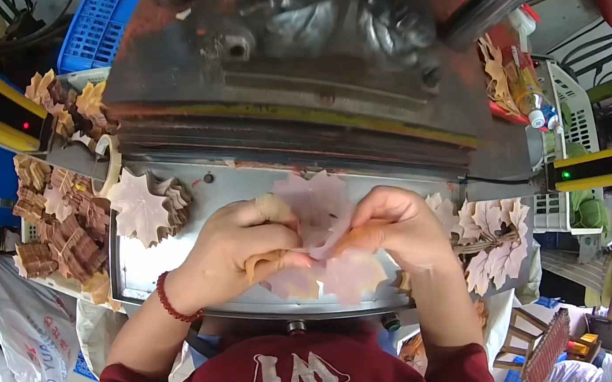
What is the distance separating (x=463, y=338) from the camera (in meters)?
0.257

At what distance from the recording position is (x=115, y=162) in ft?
0.905

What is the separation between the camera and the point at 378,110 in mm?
266

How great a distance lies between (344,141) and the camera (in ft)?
1.016

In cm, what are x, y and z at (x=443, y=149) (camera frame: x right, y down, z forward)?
(18.6, -5.6, 33.1)

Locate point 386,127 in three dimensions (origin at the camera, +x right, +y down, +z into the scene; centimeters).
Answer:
(9.1, -7.1, 29.0)

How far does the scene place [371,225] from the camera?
9.19 inches

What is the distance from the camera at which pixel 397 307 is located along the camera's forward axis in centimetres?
38.0

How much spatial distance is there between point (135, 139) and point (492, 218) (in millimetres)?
550

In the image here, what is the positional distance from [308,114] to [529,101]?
0.409 meters

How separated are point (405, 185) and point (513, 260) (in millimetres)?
281

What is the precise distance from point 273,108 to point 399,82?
0.409 ft

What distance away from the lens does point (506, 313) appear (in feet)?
2.015

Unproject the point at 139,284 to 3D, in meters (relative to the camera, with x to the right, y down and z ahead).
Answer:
(-0.225, 0.128, 0.302)

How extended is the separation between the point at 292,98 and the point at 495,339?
0.934 meters

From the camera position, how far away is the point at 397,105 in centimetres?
27.2

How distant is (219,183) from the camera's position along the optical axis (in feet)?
1.113
